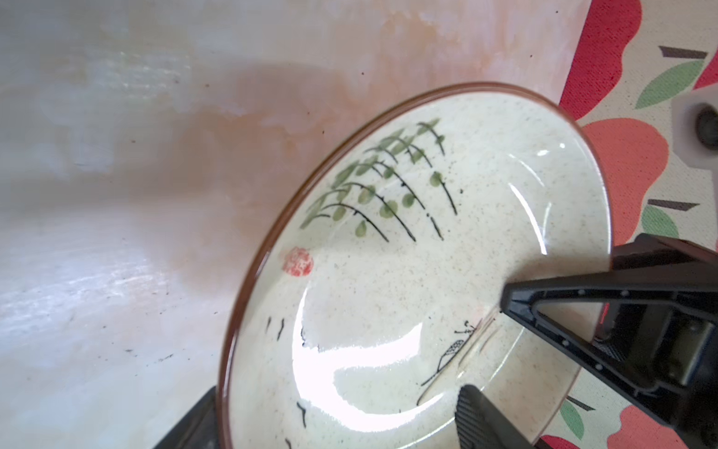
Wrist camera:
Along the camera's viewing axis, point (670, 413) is 14.1 centimetres out.
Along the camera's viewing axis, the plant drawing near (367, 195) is 11.2 centimetres out.
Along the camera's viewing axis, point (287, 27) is 14.9 centimetres out.
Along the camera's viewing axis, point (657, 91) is 42.0 centimetres out.
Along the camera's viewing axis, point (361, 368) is 13.9 centimetres out.
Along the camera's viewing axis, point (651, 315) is 14.7 centimetres out.
